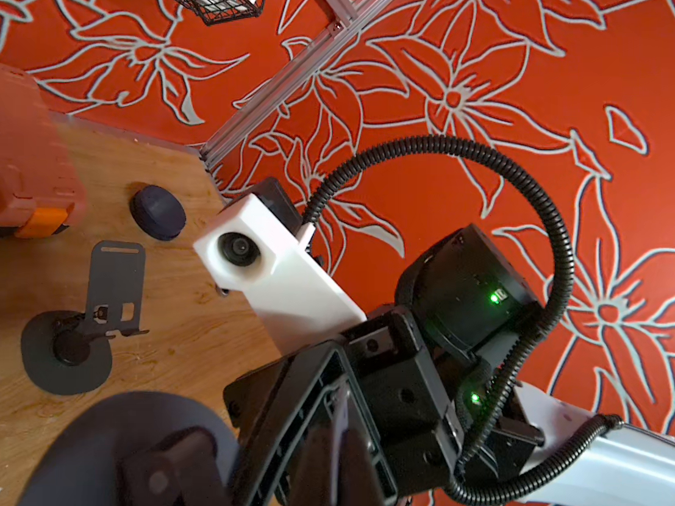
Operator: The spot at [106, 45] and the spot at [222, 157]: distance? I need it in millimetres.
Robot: Approximately 363 mm.
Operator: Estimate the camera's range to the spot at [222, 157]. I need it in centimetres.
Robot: Approximately 88.5 cm.
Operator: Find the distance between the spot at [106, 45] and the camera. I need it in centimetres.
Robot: Approximately 53.3 cm.
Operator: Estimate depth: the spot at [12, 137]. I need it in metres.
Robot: Approximately 0.408 m.
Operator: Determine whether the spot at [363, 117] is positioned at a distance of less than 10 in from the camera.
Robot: Nope.
